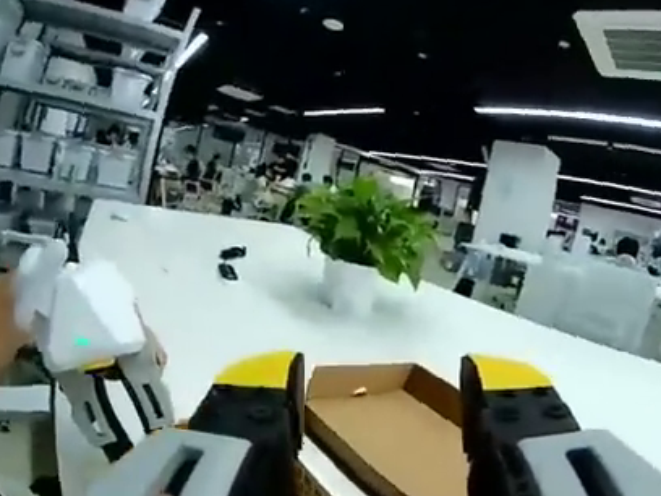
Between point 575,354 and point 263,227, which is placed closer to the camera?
point 575,354

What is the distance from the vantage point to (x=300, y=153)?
209.68 inches

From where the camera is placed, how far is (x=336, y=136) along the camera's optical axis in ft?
17.217

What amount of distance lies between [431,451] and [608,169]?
5.694m

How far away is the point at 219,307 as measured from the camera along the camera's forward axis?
0.697 metres

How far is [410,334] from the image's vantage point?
2.514ft

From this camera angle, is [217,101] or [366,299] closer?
[366,299]

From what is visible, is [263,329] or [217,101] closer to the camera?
[263,329]

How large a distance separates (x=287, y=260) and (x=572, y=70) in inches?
114.14

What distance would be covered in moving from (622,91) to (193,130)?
5931 mm

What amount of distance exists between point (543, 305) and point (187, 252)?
1187 millimetres

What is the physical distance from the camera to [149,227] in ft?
3.864

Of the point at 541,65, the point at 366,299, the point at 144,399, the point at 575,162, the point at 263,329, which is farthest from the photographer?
the point at 575,162

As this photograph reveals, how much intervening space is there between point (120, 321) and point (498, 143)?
605.3cm

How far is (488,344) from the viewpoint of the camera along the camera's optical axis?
0.758 m

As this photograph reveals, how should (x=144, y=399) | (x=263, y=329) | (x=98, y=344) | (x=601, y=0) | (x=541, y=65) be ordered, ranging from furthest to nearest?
(x=541, y=65) > (x=601, y=0) > (x=263, y=329) > (x=144, y=399) > (x=98, y=344)

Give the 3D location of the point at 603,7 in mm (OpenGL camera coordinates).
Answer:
(1737, 1509, -1239)

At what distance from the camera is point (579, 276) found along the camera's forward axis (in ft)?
3.050

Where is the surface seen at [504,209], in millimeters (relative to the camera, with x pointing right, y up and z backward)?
(2872, 579, -5111)

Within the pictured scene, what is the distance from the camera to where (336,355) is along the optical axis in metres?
0.610

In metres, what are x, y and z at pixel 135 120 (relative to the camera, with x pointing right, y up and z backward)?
(-1.480, 0.872, -2.105)

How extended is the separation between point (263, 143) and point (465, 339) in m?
5.140

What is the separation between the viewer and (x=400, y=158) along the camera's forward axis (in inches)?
204.26
